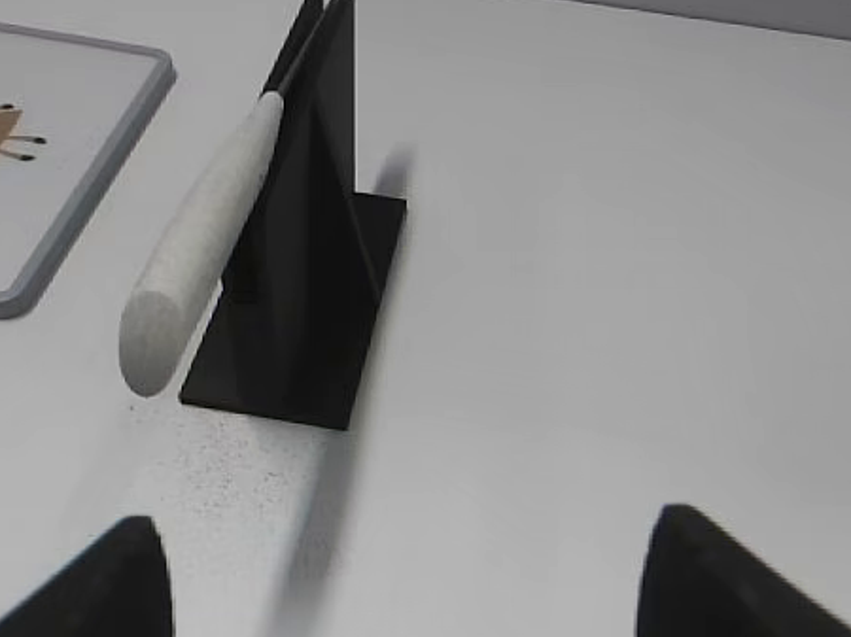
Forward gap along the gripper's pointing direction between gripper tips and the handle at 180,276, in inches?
6.3 in

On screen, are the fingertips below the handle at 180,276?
yes

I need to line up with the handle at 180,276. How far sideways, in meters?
0.064 m left

